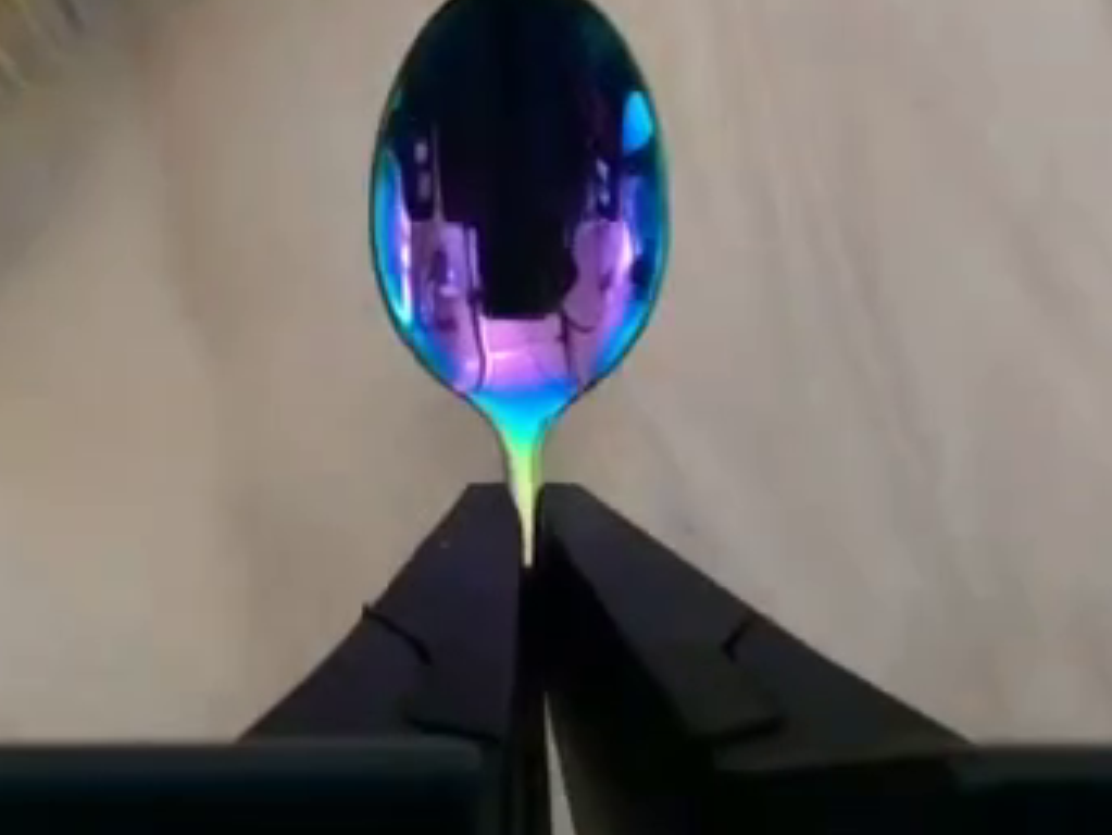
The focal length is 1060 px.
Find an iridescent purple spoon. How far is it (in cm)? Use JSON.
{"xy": [520, 177], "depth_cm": 10.7}
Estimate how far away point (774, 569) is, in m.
0.135
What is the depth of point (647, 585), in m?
0.079
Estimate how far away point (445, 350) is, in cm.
10.7
